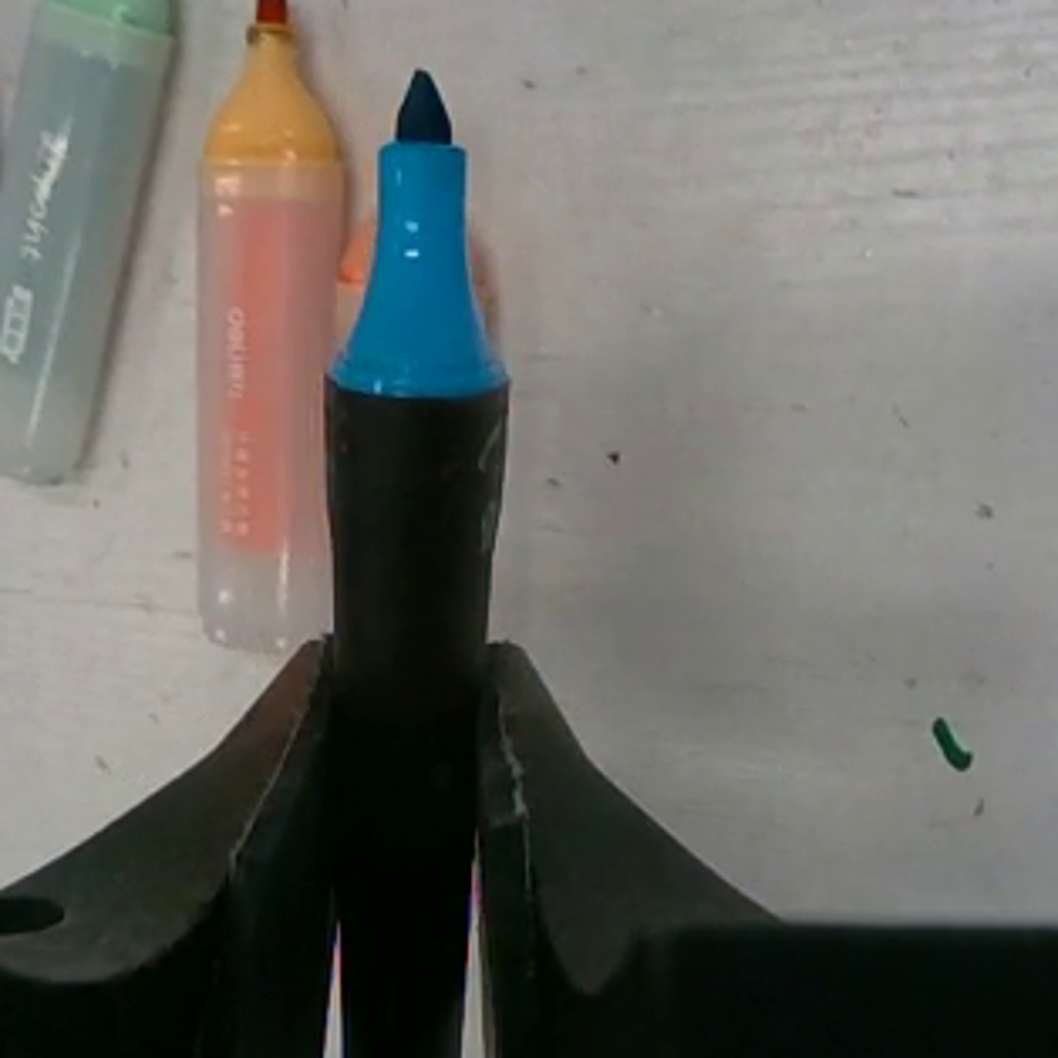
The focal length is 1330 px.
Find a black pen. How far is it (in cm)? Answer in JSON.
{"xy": [416, 382], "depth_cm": 11.2}
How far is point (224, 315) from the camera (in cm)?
20.5
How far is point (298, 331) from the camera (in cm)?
20.3
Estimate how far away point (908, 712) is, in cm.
19.2
